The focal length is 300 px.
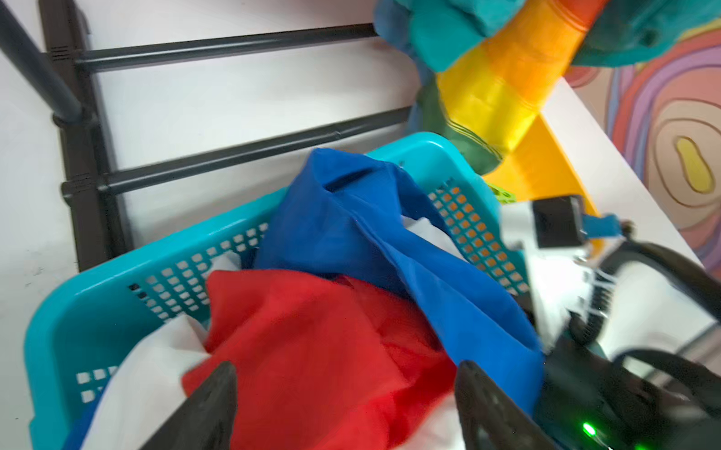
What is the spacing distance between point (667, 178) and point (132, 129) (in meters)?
0.842

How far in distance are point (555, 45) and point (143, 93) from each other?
0.426 metres

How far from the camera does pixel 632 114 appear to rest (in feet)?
1.944

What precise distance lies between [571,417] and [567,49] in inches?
9.12

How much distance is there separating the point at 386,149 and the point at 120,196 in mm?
269

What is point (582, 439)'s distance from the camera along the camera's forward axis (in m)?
0.187

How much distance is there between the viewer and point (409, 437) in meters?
0.185

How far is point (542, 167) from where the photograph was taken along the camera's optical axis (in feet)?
1.466

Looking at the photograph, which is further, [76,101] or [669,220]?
[669,220]

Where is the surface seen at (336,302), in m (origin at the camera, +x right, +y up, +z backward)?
(-0.014, -0.042, -0.179)

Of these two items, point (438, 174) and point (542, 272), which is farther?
point (438, 174)

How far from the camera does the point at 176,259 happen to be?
213mm

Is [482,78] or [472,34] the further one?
[482,78]

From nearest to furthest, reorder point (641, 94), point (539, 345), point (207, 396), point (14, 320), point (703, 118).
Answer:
1. point (207, 396)
2. point (539, 345)
3. point (14, 320)
4. point (703, 118)
5. point (641, 94)

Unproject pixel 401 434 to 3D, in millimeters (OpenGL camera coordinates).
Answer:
(23, -114, -185)

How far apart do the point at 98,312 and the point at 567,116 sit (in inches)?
28.31

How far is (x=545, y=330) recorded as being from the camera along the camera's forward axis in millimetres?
208

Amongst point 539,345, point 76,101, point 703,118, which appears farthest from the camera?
point 703,118

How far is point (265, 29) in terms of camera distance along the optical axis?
0.447 meters

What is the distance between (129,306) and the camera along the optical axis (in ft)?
0.702

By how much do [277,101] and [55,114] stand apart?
0.747 feet

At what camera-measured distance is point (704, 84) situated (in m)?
0.500

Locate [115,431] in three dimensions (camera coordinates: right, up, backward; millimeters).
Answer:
(-118, -92, -144)
